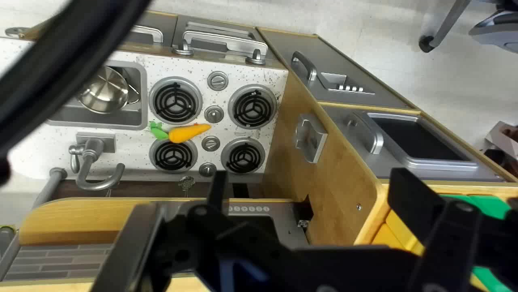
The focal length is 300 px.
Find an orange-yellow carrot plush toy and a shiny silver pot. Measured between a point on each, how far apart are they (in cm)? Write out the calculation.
Orange-yellow carrot plush toy: at (189, 132), depth ~ 79.7 cm
Shiny silver pot: at (104, 91), depth ~ 73.6 cm
Offset in the image plane ~ 21.9 cm
Depth offset = 79.7 - 73.6 = 6.1 cm
Straight-line distance = sqrt(offset in the image plane**2 + depth offset**2) = sqrt(21.9**2 + 6.1**2) = 22.7 cm
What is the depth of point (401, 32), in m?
1.139
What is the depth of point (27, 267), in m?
0.561
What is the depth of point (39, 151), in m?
0.782
